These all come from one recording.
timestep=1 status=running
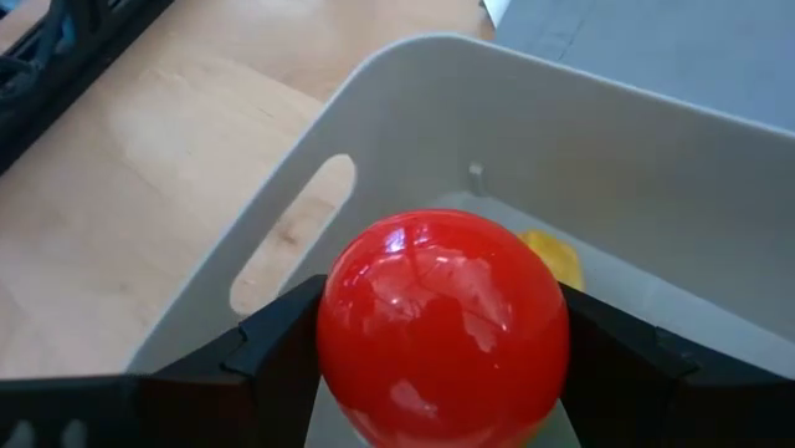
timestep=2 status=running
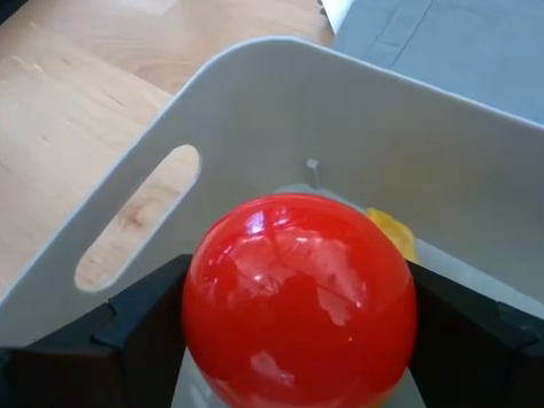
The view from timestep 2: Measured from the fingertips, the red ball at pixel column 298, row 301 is four centimetres away.
